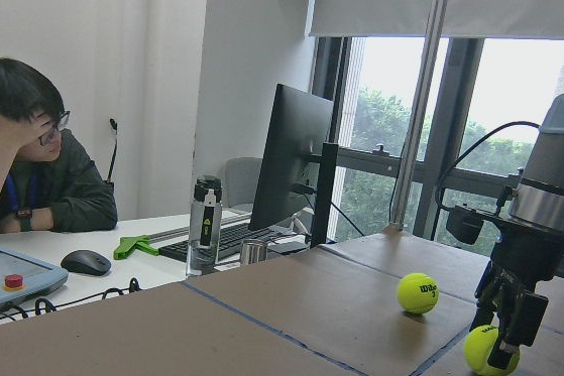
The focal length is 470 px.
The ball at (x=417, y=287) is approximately 2.5 inches in width.
